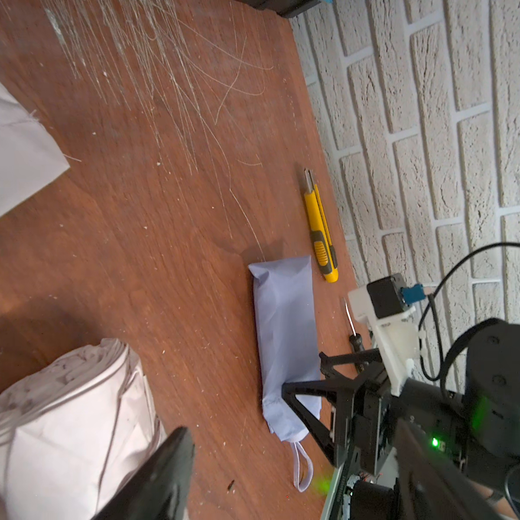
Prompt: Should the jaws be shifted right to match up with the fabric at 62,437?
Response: no

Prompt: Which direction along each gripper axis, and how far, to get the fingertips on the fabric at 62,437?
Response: left 3.7 inches / down 0.8 inches / forward 0.5 inches

